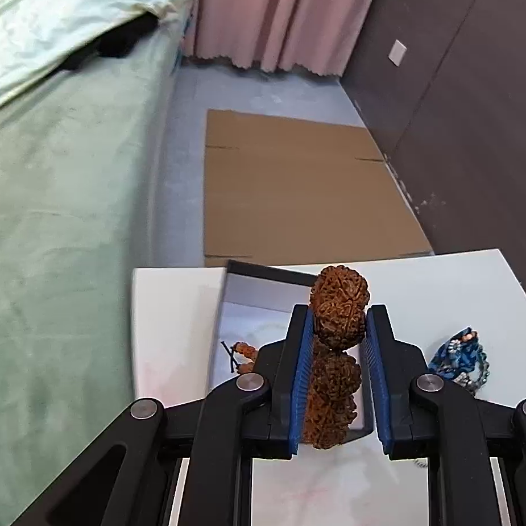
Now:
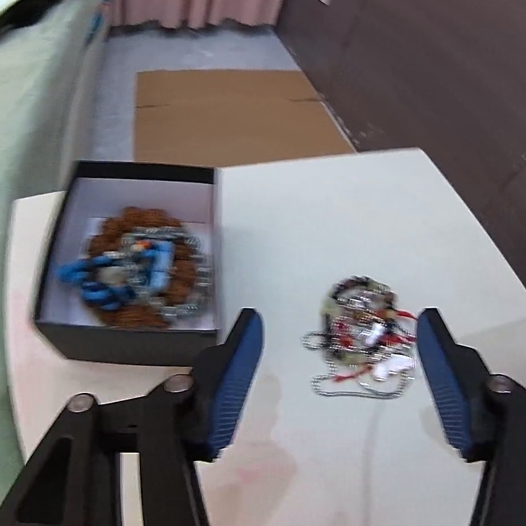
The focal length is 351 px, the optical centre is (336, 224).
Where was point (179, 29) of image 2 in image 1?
[249, 69]
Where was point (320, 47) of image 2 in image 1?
[388, 108]
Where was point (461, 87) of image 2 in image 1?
[525, 171]
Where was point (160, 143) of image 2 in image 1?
[229, 187]
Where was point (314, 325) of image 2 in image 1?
hidden
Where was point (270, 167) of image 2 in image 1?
[378, 264]
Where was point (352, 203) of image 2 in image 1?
[445, 302]
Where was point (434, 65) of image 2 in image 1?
[501, 145]
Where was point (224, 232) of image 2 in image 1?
hidden
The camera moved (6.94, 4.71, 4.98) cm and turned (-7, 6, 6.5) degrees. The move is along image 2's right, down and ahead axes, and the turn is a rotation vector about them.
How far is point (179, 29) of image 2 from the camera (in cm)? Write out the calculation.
Same point in image 1: (249, 69)
Lens distortion: too large to triangulate
Depth ≈ 135.7 cm
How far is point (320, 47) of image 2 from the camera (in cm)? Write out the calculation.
Same point in image 1: (388, 108)
Lens distortion: too large to triangulate
Depth ≈ 123.2 cm
